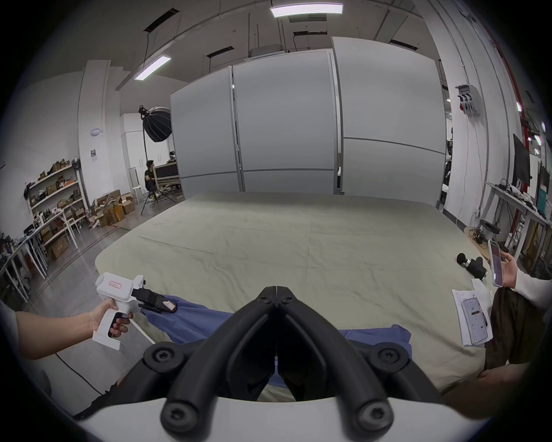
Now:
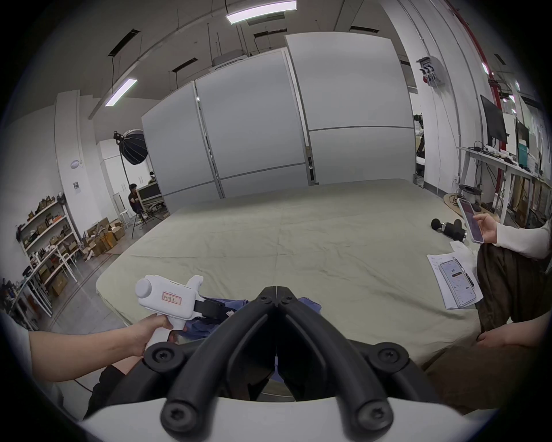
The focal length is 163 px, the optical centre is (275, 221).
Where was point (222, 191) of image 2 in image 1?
[243, 184]
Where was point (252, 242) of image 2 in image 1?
[279, 247]
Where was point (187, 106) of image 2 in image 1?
[220, 91]
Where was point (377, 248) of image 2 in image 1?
[409, 276]
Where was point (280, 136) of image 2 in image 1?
[313, 138]
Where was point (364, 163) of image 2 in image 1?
[392, 181]
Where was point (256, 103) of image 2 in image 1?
[294, 99]
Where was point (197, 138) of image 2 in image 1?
[226, 125]
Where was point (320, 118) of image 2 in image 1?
[357, 127]
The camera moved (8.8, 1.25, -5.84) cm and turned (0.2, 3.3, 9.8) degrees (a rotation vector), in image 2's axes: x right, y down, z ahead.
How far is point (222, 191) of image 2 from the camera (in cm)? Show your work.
Match in image 1: (243, 184)
Lens distortion: small
With the camera's turn undone = (243, 184) rotated by (-0.2, -3.3, -9.8) degrees = (227, 191)
Disparity in x = 227 − 222 = 5 px, too small to triangulate
Depth ≈ 177.8 cm
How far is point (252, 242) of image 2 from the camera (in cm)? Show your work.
Match in image 1: (279, 247)
Lens distortion: small
With the camera's turn undone = (279, 247) rotated by (-0.2, -3.3, -9.8) degrees = (274, 247)
Disparity in x = 274 − 252 = 22 px
Pixels from centre = 274 − 275 = -1 px
Depth = (focal length × move right − pixels from centre × move ahead) / disparity = (163 × 8.8 − (-1) × (-5.84)) / 22 = (1434.4 − 5.84) / 22 = 1428.56 / 22 = 64.9 cm
